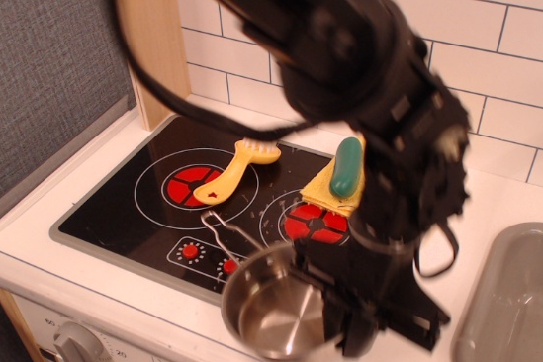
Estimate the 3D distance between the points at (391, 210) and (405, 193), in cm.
1.4
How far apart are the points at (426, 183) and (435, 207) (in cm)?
2.6
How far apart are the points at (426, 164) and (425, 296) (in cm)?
10.6
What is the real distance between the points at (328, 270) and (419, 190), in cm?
11.2
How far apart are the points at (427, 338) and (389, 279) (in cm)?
4.3
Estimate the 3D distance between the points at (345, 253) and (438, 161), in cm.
9.1
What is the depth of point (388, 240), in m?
0.308
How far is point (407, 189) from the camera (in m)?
0.285
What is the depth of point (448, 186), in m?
0.287
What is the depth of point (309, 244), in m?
0.361
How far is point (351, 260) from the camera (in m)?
0.337
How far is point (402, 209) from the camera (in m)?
0.292
